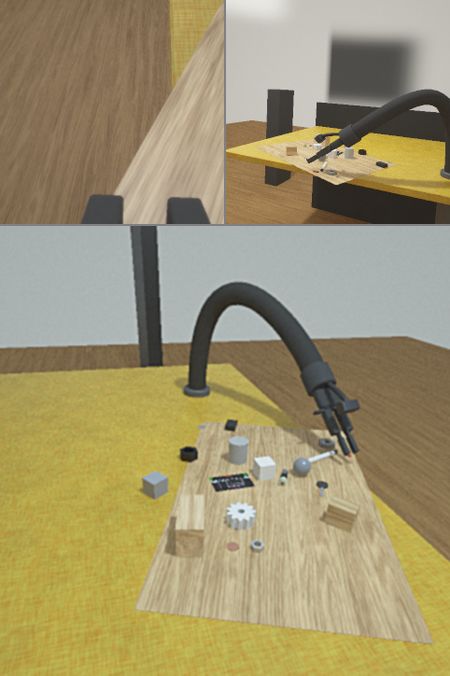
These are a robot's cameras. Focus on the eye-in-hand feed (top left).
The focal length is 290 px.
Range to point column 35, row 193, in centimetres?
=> Depth: 96.0 centimetres.
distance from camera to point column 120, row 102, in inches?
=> About 46.1 inches from the camera.
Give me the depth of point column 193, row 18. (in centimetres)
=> Looks like 21.0 centimetres.
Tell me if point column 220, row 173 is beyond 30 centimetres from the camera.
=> Nope
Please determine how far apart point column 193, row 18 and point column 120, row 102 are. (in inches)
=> roughly 37.8 inches
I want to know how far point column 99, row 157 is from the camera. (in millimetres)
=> The camera is 1013 millimetres from point column 99, row 157.
